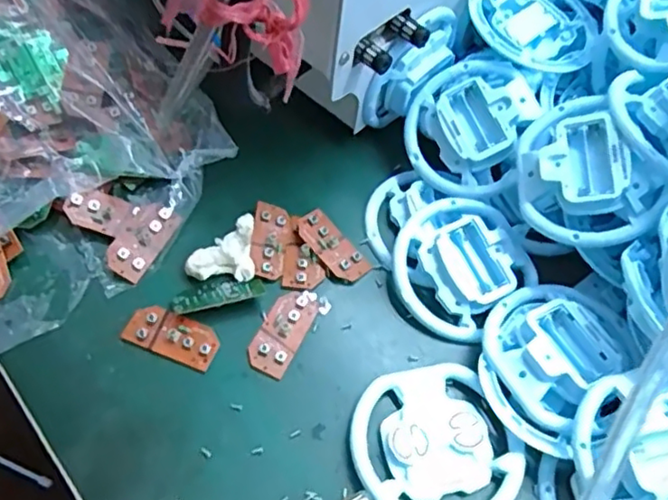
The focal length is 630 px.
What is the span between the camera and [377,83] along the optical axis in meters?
0.469

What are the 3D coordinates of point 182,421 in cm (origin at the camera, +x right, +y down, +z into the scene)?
(-9.3, 10.5, 38.8)

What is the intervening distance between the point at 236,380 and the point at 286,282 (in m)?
0.078

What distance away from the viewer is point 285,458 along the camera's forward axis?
383 mm

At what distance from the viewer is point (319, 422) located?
15.51 inches

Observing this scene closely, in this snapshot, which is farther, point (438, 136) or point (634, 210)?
point (438, 136)

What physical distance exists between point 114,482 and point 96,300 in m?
0.119

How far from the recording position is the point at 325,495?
0.372 metres

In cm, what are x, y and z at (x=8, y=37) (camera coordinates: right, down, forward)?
(-23.1, -15.1, 44.9)

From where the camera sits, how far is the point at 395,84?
484 millimetres

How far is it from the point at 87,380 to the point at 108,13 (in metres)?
0.284

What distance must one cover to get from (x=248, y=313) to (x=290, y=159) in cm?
13.2

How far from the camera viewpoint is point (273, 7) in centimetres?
27.1

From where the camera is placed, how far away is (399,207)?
47.9 cm

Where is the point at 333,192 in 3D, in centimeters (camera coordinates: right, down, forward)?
(-0.1, -4.5, 49.9)

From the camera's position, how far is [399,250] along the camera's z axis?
0.447 m

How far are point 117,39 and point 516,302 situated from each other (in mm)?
356

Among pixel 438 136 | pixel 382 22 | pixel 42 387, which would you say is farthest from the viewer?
pixel 438 136

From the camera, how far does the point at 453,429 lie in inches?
15.26

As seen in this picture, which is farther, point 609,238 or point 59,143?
point 59,143

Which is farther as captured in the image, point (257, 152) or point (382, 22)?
point (257, 152)

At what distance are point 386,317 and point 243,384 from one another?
0.108m

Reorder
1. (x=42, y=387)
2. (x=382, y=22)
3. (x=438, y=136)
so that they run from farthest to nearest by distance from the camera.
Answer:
(x=438, y=136), (x=382, y=22), (x=42, y=387)
